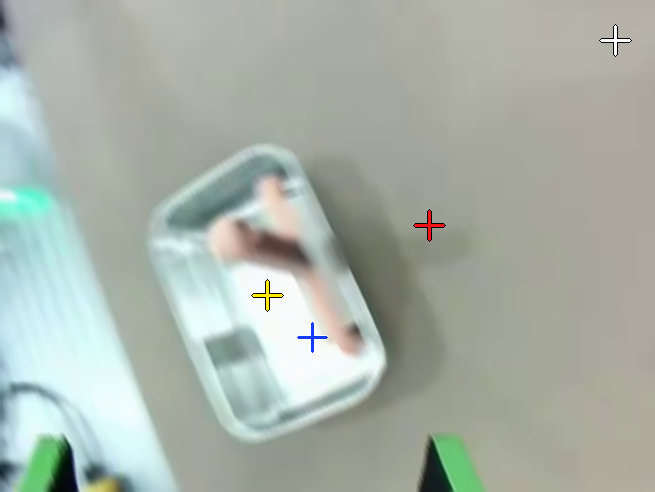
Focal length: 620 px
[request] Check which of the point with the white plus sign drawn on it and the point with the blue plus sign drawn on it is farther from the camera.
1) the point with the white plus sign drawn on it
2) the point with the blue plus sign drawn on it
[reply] 2)
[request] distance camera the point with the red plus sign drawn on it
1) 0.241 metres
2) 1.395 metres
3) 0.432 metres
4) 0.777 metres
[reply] 3)
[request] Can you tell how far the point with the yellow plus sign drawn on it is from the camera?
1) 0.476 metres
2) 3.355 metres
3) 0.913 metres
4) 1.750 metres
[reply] 1)
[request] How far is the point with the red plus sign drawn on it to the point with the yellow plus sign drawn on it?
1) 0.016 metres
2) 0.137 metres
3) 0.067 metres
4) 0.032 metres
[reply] 2)
